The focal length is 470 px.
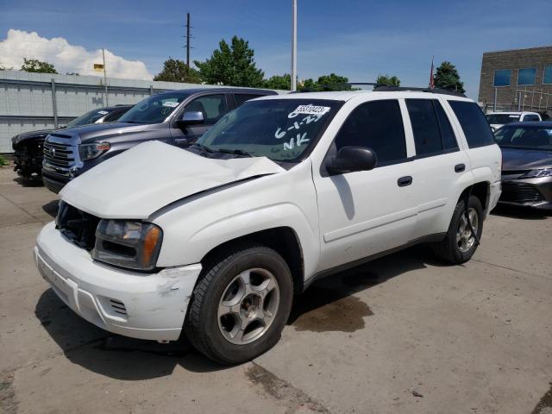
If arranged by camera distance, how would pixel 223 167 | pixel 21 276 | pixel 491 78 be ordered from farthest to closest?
pixel 491 78
pixel 21 276
pixel 223 167

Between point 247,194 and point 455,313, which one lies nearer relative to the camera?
point 247,194

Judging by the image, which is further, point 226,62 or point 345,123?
point 226,62

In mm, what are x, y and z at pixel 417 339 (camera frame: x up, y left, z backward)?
(-982, -1046, -3457)

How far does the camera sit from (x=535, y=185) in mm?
7207

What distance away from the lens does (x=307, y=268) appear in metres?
3.35

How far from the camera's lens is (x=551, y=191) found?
7.25 m

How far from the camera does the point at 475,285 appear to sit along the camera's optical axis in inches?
179

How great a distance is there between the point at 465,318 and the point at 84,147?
530 cm

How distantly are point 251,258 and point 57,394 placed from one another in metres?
1.40

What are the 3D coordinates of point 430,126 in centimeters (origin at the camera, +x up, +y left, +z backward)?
(77, -147, -444)

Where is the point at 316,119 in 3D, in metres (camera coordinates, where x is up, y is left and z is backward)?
(0.68, -0.32, -3.61)

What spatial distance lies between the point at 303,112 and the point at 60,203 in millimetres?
1998

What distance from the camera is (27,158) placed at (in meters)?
9.77

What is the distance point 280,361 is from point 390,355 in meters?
0.77

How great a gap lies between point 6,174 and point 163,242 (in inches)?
445

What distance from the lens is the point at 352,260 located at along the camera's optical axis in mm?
3752

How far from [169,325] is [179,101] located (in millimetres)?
5179

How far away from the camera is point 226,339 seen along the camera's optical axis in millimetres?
2932

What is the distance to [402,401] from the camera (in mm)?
2732

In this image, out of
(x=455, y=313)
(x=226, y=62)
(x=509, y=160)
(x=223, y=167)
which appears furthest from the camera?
(x=226, y=62)

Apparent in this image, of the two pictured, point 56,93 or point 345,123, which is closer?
point 345,123

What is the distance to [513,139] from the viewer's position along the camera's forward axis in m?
8.80
